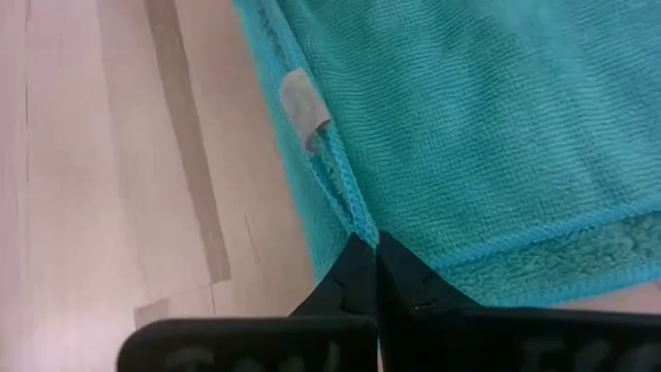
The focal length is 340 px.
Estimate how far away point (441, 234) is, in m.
0.11
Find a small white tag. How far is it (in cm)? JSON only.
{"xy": [304, 104], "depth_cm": 11.9}
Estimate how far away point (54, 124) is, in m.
0.15
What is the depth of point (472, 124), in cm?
11.3
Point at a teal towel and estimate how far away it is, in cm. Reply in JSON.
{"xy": [488, 158], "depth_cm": 10.9}
